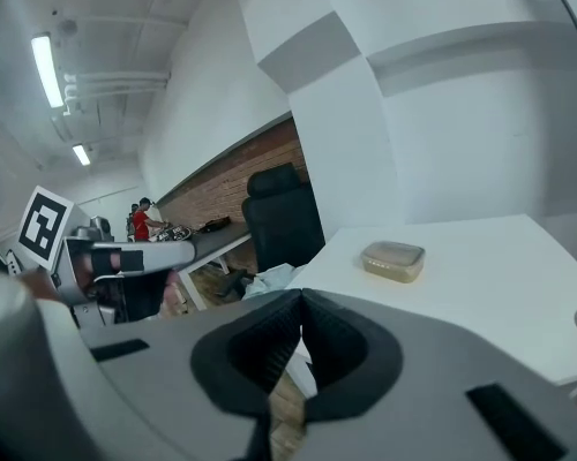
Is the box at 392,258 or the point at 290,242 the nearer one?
The box at 392,258

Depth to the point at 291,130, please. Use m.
0.971 meters

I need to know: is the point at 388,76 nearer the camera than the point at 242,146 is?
Yes

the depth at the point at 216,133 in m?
1.218 meters

